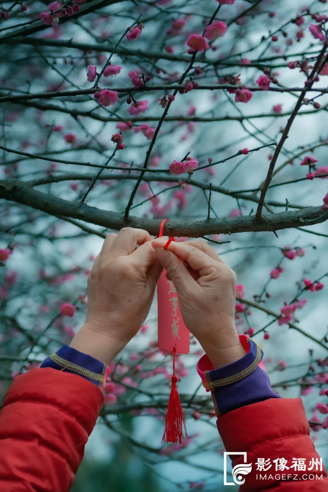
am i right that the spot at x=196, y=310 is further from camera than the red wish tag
No.
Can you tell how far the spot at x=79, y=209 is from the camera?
803 mm.
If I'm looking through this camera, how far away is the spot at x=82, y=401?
520 mm.
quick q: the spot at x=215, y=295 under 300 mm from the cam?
No.
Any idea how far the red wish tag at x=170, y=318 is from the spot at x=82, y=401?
190 mm.
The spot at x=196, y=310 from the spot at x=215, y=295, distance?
26 mm.
